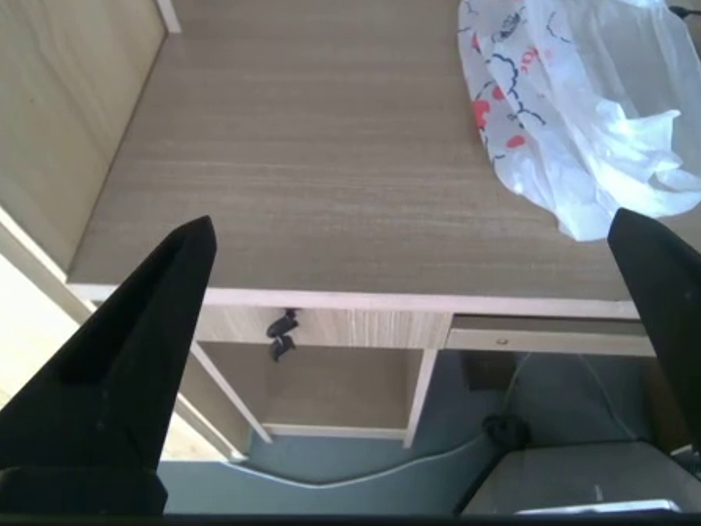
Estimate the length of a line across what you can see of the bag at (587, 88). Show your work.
Real span ≈ 21.8 cm
Endpoints: (476, 117), (699, 59)
Apparent span = √((699 - 476)² + (117 - 59)²) = 230 px
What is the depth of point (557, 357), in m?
1.090
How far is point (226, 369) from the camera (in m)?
0.691
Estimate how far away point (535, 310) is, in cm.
40.1
